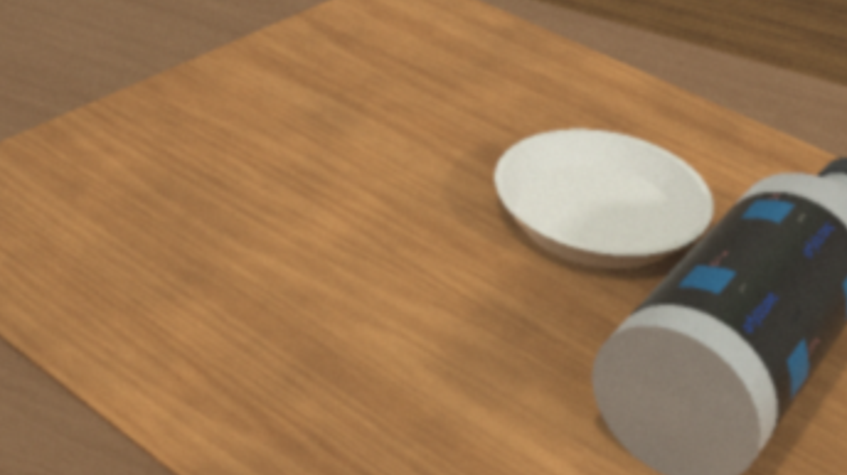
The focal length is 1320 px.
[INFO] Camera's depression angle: 37°
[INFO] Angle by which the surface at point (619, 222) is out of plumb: 90°
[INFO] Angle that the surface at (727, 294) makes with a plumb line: 90°
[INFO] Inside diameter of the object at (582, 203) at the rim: 10 cm
